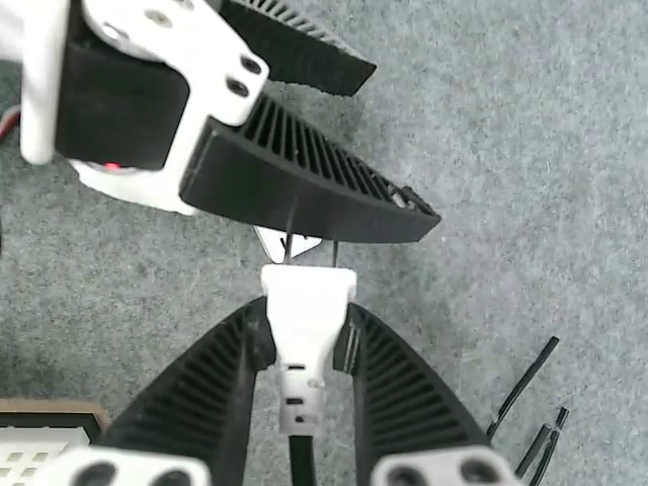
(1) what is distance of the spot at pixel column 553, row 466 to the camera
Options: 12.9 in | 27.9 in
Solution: 12.9 in
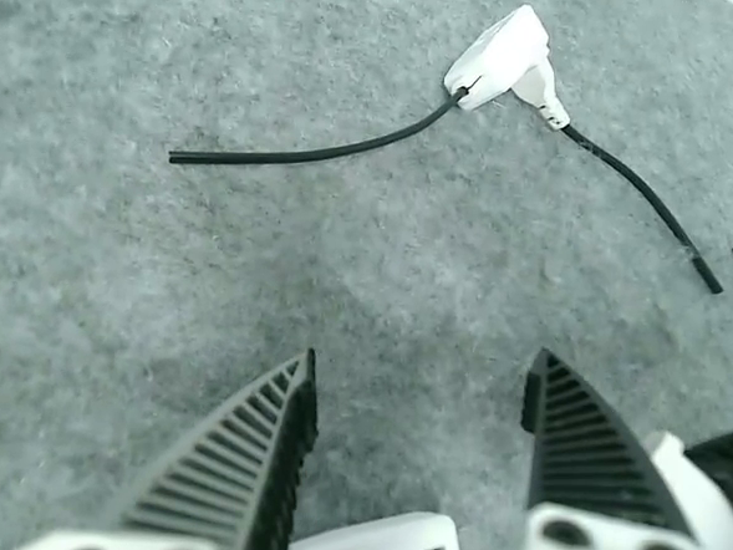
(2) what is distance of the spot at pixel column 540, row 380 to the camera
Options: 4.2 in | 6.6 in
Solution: 4.2 in
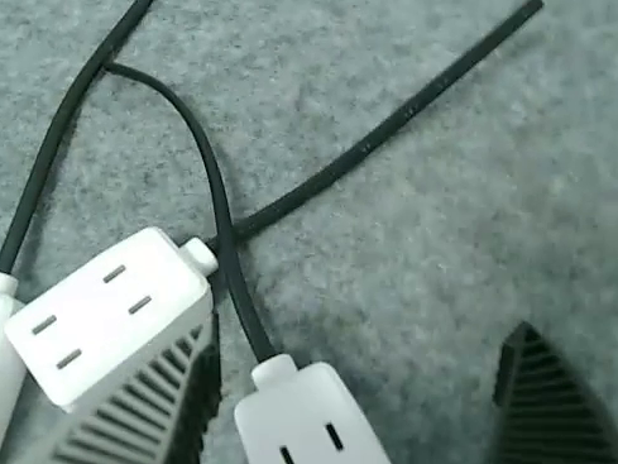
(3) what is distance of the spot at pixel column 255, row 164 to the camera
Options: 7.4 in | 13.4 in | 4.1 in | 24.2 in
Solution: 7.4 in
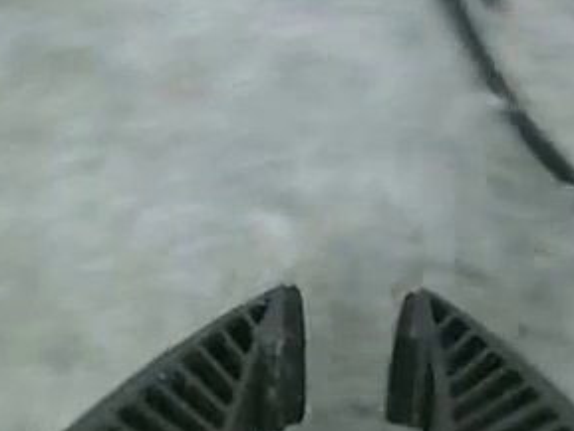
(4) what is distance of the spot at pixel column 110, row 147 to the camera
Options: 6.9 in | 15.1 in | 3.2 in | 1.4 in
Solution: 6.9 in
